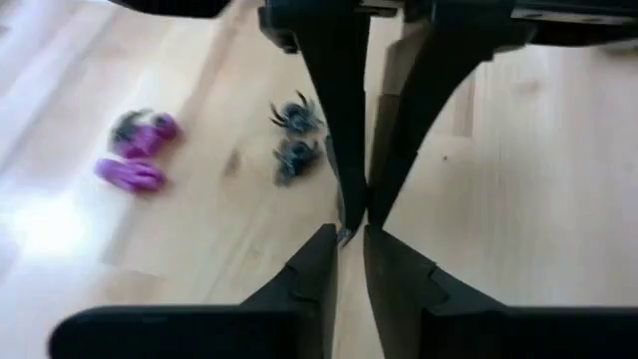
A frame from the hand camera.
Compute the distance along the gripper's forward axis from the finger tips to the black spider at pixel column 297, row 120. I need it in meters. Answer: approx. 0.094 m
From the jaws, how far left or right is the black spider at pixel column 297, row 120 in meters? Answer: left 0.025 m
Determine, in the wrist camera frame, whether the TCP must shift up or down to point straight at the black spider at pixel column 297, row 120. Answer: up
